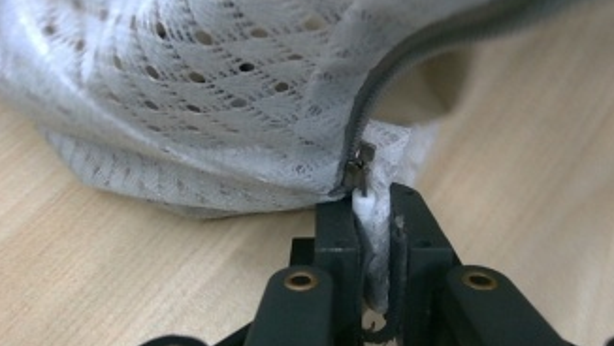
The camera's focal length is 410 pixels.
How far from the camera would you say the point at column 533, row 157 is (m)? Format: JSON
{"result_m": 0.122}
How far does the point at column 537, row 121 lie from the point of view of this shot (m)? Format: JSON
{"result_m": 0.128}
If you measured straight from the point at column 19, row 151 to the point at column 533, row 157 with a ruler, what would you get (m)? Format: JSON
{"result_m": 0.158}
How far is the point at column 599, row 279 from where the picture was taken (m)? Format: JSON
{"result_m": 0.104}
How far is the point at column 19, row 151 from me, looking through this camera (m)? Format: JSON
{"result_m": 0.129}
How far away from the viewer does the point at column 210, row 149 sit (m)? Format: JSON
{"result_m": 0.104}
